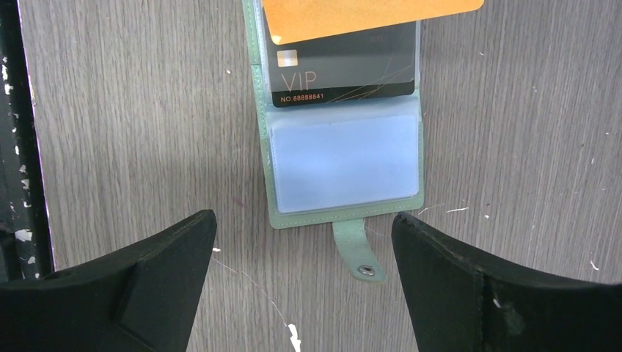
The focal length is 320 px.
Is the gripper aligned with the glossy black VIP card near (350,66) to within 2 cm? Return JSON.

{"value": false}

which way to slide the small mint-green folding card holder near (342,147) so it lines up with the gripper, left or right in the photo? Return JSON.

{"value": "left"}

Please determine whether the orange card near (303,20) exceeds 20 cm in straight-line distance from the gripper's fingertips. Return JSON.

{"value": false}

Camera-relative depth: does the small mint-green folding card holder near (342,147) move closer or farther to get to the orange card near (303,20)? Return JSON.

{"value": "closer"}

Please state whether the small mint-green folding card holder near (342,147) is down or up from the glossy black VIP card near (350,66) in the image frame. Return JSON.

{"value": "down"}

